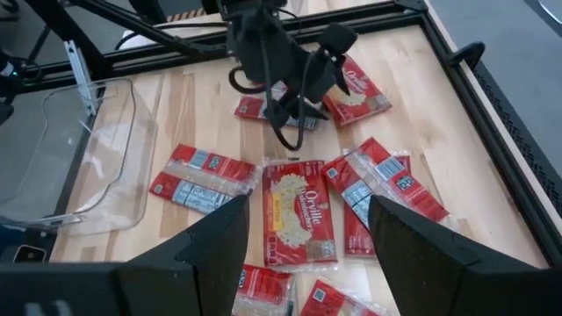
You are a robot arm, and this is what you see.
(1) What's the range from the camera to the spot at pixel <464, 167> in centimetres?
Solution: 43.6 centimetres
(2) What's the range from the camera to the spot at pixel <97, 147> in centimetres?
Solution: 56.6 centimetres
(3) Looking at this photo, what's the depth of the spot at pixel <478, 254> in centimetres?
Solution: 6.2 centimetres
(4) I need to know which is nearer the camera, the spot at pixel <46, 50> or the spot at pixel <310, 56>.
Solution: the spot at pixel <310, 56>
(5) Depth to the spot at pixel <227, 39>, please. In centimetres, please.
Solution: 64.1 centimetres
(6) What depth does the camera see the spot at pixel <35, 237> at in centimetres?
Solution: 44.9 centimetres
